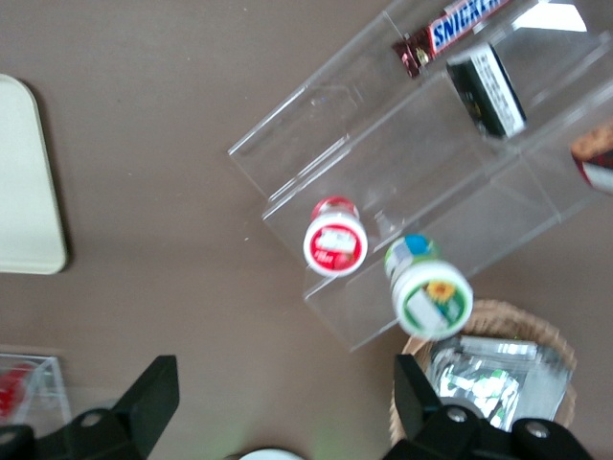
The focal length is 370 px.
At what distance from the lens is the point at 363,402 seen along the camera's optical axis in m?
0.583

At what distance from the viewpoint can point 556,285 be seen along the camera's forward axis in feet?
1.638

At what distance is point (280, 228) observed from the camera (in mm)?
497

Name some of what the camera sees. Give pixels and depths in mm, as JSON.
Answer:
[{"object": "foil container", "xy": [498, 379], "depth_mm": 476}, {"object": "green gum", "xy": [431, 292], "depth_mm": 259}, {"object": "cream tray", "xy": [25, 183], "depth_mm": 495}, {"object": "red-lidded bottle", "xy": [334, 241], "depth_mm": 315}]

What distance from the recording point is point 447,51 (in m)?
0.398

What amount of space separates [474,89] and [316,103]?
0.629 ft

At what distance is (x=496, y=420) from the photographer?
1.649 ft

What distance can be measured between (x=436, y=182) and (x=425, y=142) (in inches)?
2.04

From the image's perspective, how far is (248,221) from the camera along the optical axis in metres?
0.497

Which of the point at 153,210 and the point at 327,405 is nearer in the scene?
the point at 153,210

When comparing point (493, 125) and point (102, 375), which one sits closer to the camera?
point (493, 125)

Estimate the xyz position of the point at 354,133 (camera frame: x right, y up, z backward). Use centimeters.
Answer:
(5.3, 11.8, -45.0)

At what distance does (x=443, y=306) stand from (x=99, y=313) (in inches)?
20.45

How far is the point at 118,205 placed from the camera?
1.641 feet

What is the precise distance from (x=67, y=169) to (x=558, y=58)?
2.005 feet

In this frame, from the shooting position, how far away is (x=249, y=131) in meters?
0.457

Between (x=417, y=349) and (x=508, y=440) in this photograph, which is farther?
(x=417, y=349)

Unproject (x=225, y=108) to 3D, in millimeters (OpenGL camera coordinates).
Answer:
(-104, 149, -450)
